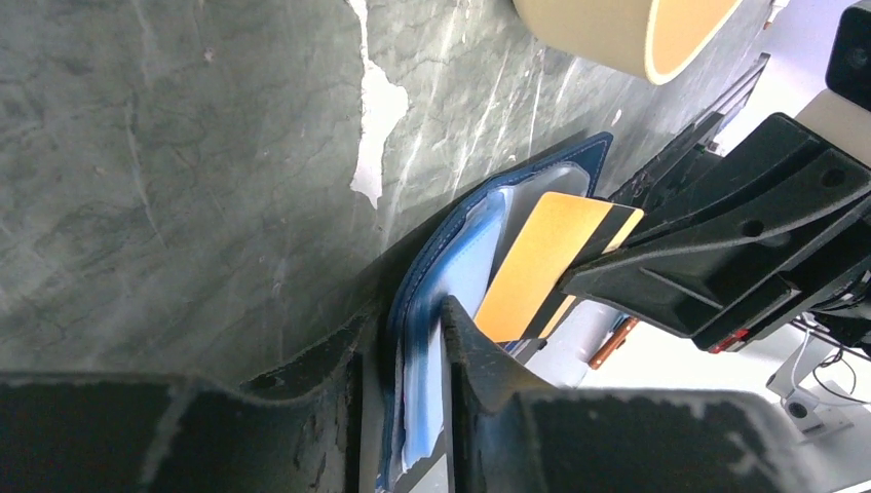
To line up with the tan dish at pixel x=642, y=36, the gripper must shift right.
